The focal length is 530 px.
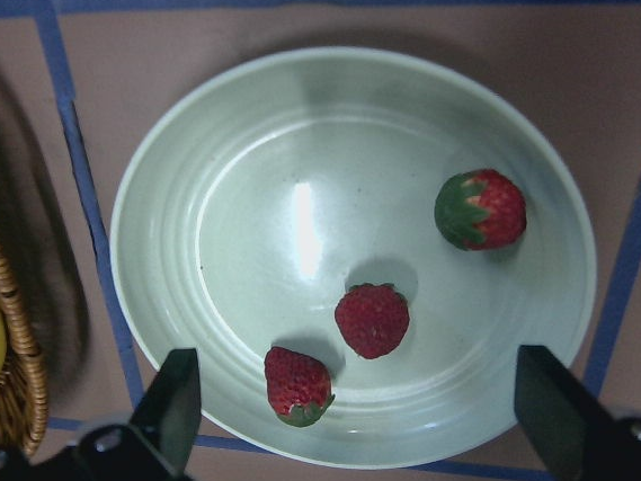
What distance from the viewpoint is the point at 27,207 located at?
248 mm

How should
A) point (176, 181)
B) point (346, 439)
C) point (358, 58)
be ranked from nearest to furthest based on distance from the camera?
point (358, 58) → point (176, 181) → point (346, 439)

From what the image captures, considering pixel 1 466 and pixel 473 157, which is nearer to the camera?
pixel 1 466

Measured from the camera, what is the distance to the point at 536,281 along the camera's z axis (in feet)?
0.702

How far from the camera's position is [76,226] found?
0.249 metres

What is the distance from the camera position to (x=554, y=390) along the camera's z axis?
0.118 m

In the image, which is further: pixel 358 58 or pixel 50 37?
pixel 50 37

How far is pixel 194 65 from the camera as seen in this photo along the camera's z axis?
0.670 ft

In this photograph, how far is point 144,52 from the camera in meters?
0.205

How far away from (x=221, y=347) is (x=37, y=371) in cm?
8.6

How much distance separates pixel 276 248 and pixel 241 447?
0.142 m

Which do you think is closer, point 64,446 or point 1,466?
point 1,466

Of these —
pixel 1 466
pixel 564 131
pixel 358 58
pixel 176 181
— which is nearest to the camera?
pixel 1 466

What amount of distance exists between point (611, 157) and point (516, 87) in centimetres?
4.6

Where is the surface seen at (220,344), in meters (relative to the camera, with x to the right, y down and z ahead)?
(-0.049, 0.051, 0.259)

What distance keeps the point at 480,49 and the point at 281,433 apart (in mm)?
200

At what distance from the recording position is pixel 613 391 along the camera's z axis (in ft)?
0.817

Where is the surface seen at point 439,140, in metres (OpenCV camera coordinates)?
(0.044, -0.037, 0.194)

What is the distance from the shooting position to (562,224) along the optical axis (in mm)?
196

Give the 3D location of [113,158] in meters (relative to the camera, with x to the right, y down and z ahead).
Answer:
(-0.091, -0.036, 0.229)

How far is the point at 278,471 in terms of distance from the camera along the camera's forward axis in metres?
0.313

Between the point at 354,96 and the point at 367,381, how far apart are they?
14.1cm

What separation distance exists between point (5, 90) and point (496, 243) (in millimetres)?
211
